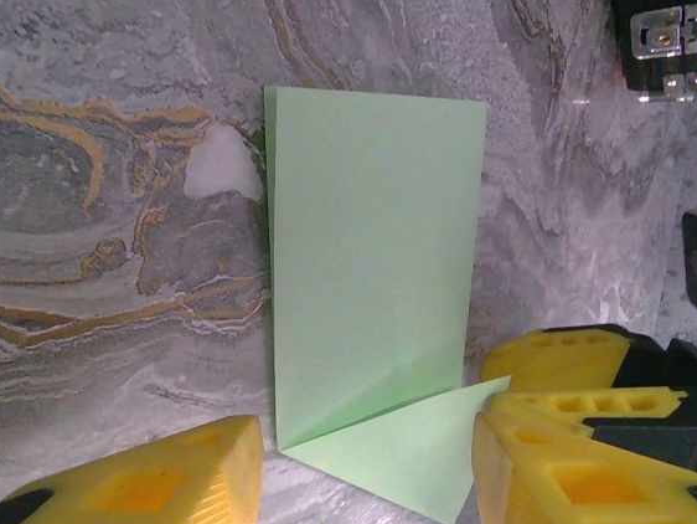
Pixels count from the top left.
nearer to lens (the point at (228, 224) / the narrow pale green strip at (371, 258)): the point at (228, 224)
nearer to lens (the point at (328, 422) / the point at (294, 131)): the point at (294, 131)
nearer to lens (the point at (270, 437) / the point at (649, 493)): the point at (649, 493)
